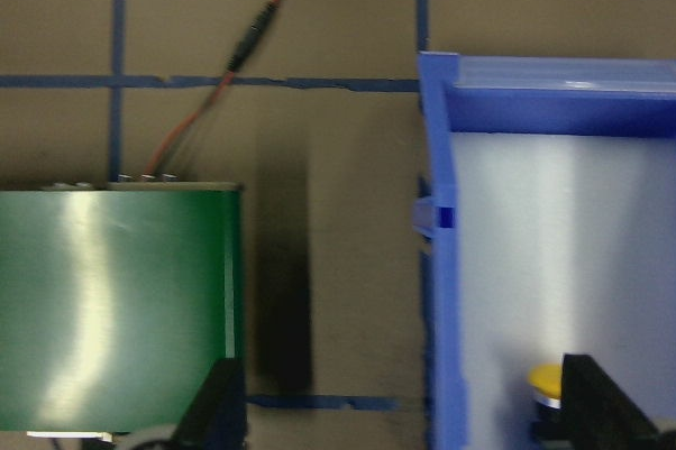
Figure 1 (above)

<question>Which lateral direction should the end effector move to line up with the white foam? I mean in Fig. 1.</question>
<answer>Right</answer>
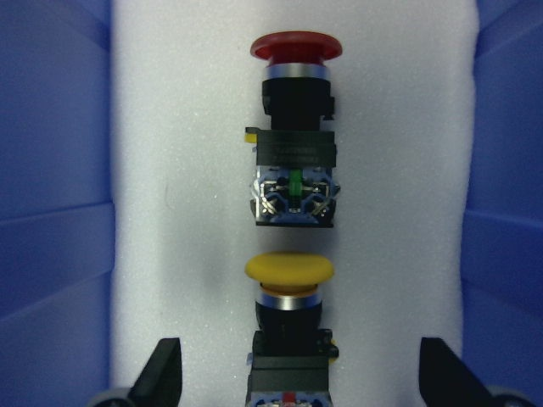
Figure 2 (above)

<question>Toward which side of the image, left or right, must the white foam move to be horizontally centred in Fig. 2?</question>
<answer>Right</answer>
